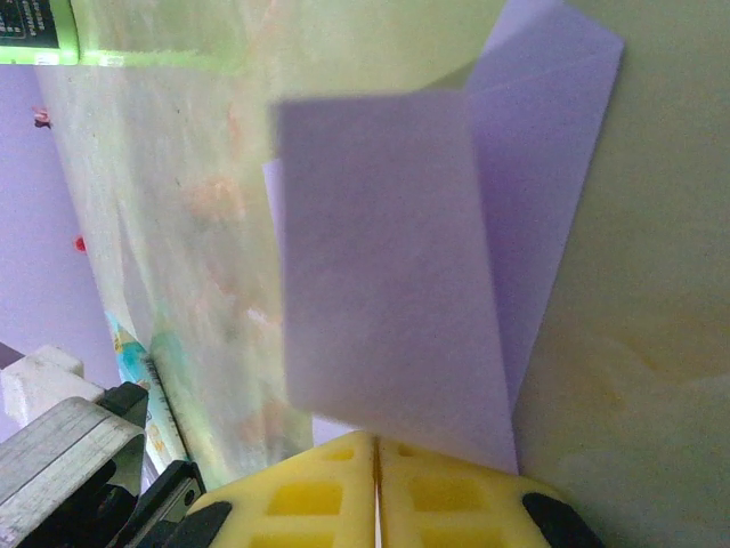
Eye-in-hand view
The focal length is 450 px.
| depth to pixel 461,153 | 0.060m |
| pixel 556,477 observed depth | 0.066m |
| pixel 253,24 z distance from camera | 0.102m |
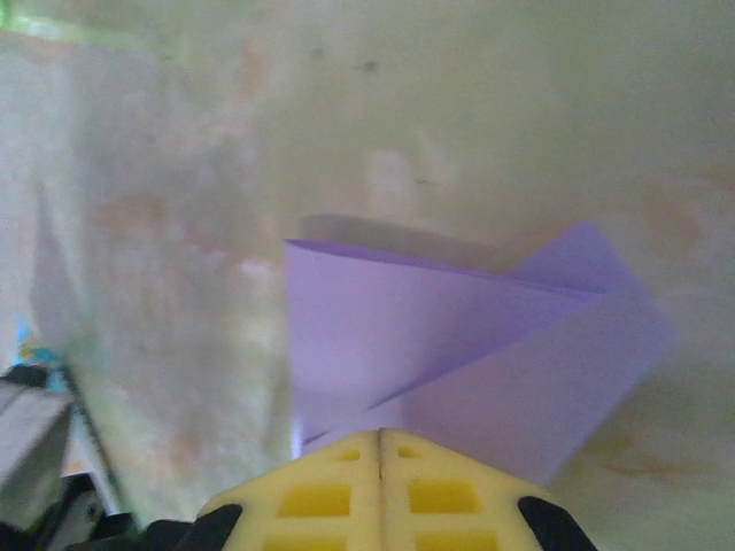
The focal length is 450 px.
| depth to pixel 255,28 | 0.118m |
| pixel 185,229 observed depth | 0.162m |
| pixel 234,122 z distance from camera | 0.132m |
